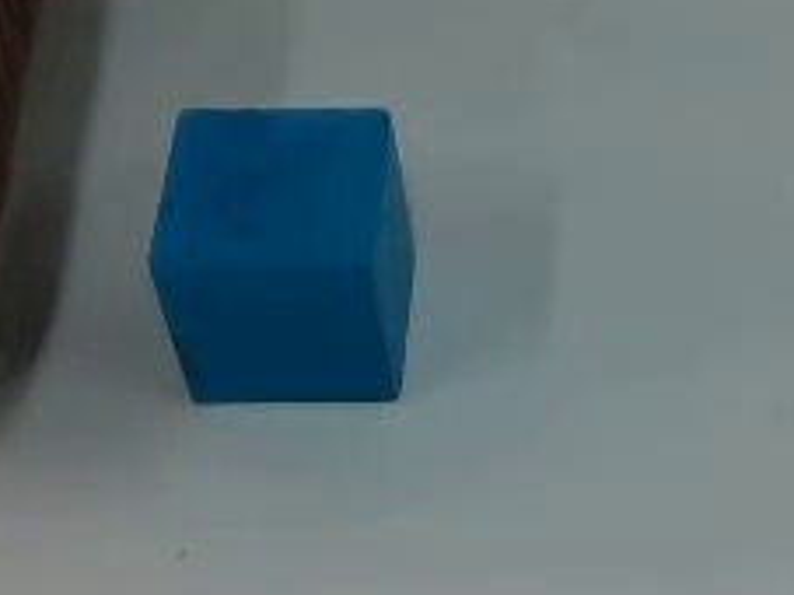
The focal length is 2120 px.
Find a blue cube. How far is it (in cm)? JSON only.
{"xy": [281, 229], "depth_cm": 46.8}
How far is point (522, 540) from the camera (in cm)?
47.5
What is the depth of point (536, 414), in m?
0.498
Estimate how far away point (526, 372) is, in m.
0.506
